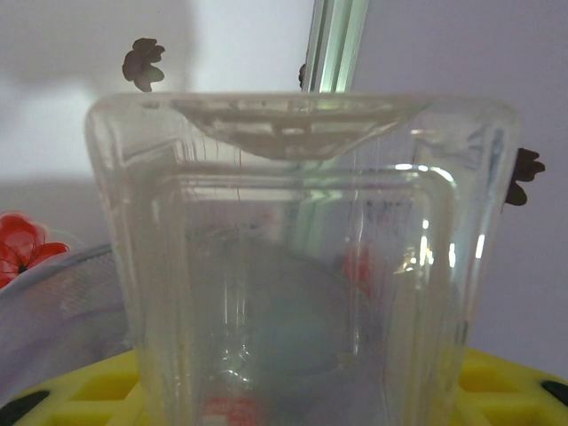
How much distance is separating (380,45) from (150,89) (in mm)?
201

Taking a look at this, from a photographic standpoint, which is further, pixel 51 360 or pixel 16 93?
pixel 16 93

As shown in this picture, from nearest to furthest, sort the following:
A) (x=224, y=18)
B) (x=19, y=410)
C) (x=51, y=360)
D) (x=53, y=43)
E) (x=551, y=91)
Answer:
(x=19, y=410), (x=551, y=91), (x=51, y=360), (x=53, y=43), (x=224, y=18)

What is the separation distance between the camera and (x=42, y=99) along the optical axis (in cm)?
26.7

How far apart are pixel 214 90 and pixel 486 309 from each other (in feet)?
0.93

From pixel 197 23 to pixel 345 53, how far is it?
134mm

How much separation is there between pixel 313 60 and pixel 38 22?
22.1 centimetres

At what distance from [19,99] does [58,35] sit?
58mm

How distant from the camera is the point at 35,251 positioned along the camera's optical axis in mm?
317

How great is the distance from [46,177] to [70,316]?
5.30 inches

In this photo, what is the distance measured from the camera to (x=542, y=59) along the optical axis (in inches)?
7.38

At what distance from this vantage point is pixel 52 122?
27.7cm

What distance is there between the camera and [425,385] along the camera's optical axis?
0.06 meters

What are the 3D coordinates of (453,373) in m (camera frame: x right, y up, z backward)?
(0.034, -0.032, -0.069)

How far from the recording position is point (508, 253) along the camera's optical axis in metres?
0.21

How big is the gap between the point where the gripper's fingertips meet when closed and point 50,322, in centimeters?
19.5

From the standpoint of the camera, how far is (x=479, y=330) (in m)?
0.24

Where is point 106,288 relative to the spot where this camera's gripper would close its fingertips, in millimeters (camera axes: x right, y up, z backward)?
(-132, -18, -155)

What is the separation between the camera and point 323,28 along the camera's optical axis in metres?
0.31

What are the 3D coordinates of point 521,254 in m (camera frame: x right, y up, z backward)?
(0.142, -0.025, -0.207)

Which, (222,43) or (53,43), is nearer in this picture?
(53,43)

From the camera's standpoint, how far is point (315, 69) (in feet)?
1.08

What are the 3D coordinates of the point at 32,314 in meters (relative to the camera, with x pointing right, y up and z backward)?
(-0.152, -0.060, -0.204)

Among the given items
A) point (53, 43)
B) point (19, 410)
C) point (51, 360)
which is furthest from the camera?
point (53, 43)

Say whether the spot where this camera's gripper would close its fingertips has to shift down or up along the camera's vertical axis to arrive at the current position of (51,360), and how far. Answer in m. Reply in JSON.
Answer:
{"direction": "down", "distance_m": 0.056}

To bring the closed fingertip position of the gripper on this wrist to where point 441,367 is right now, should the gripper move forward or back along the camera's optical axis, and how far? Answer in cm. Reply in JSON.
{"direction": "back", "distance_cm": 2.4}

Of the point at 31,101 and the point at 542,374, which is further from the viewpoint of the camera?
the point at 31,101
